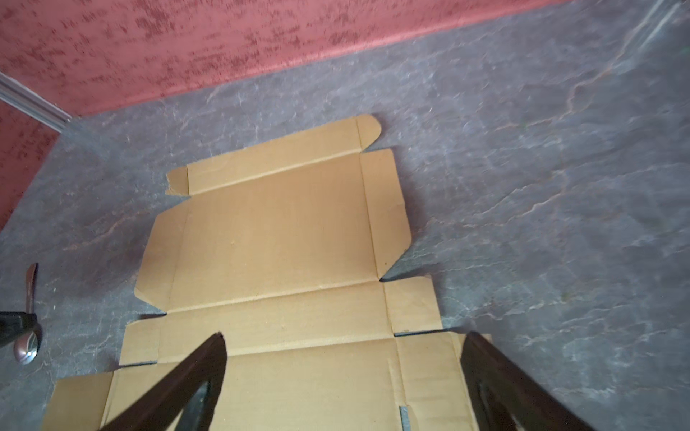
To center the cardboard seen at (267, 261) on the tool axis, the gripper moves 9.3 cm to the left and 9.7 cm down.
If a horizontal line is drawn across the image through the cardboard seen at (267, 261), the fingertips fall below it.
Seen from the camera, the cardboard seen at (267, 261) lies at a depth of 29.8 cm.
